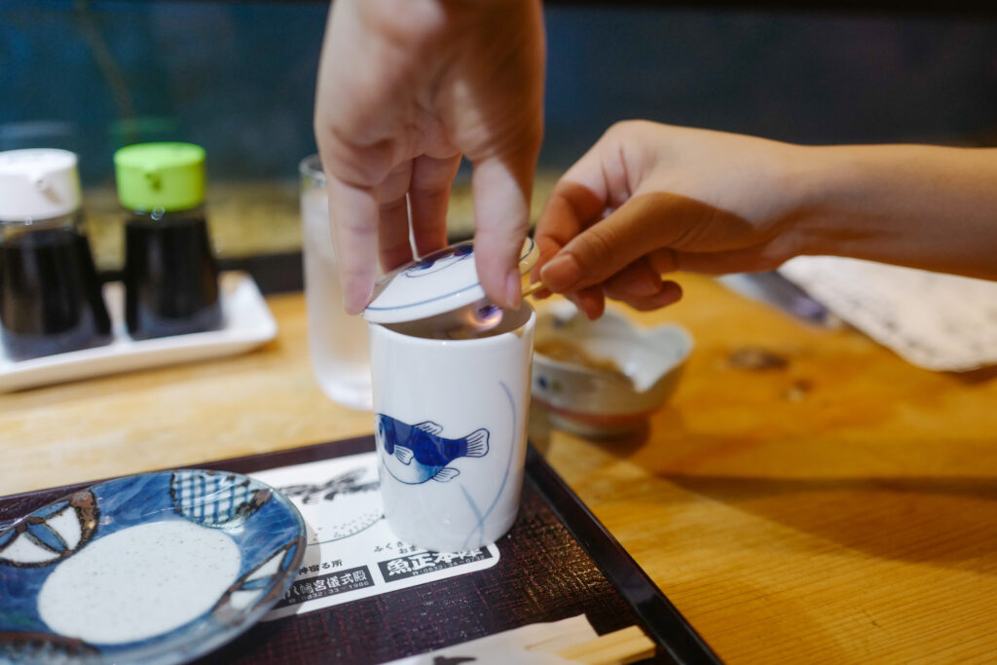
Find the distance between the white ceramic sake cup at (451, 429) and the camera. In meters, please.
0.395 meters
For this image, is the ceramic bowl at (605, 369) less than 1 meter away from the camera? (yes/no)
yes
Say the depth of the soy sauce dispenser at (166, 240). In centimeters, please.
56.9 centimeters
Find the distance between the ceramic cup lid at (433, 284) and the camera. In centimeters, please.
37.6 centimeters
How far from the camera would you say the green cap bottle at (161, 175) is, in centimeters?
54.0 centimeters
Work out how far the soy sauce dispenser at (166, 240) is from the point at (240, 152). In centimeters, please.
18.7 centimeters
